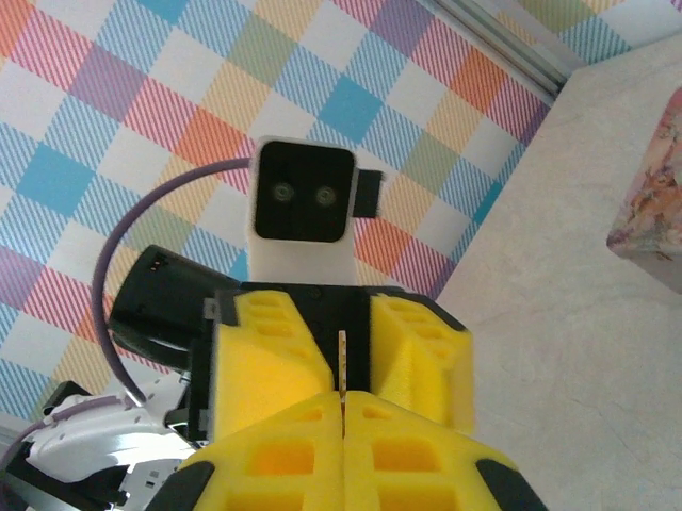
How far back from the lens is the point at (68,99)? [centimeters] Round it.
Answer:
64 centimeters or so.
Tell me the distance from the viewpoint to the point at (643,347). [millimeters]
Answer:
I'd say 383 millimeters.
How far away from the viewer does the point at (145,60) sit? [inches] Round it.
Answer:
It's 26 inches away.
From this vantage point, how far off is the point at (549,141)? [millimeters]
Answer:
Approximately 679 millimeters.
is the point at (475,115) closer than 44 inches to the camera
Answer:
Yes
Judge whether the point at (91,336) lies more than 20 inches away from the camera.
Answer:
Yes
